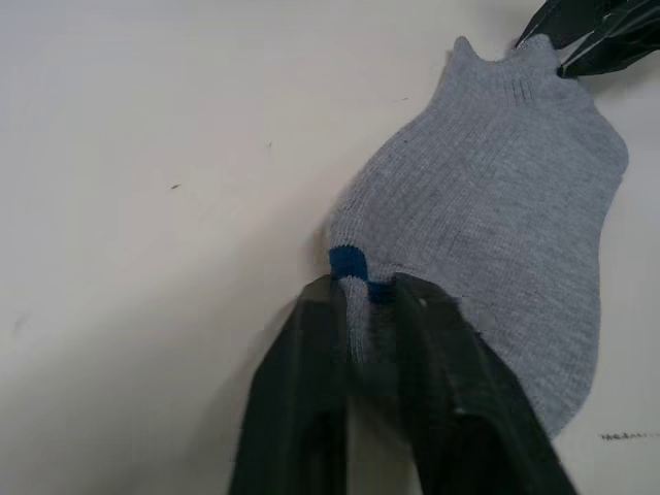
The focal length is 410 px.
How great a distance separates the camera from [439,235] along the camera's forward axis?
11.1 cm

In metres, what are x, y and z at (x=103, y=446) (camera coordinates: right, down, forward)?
(-0.041, 0.037, 0.073)

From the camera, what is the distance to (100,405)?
0.077 metres

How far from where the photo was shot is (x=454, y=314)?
0.076 m

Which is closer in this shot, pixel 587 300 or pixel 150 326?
pixel 150 326

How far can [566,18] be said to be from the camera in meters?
0.192

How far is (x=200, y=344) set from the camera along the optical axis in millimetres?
87

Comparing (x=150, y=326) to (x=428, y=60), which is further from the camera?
(x=428, y=60)

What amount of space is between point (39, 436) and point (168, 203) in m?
0.056

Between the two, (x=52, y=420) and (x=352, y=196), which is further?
(x=352, y=196)

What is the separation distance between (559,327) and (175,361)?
92mm

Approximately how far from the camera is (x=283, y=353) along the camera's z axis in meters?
0.071

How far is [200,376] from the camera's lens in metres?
0.084

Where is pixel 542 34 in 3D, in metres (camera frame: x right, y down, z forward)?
(0.103, -0.100, 0.193)

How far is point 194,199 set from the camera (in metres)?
0.106

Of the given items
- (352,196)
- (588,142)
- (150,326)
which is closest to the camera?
(150,326)

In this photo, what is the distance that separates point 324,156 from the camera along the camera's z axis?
12.4cm

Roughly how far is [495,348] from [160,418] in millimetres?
75

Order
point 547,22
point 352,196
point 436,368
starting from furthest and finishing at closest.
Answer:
point 547,22 → point 352,196 → point 436,368

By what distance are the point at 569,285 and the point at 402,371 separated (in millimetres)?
61

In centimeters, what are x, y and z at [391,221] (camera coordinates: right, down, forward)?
(1.7, -0.6, 10.9)

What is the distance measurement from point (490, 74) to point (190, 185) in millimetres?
135

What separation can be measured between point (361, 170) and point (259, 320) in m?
0.052
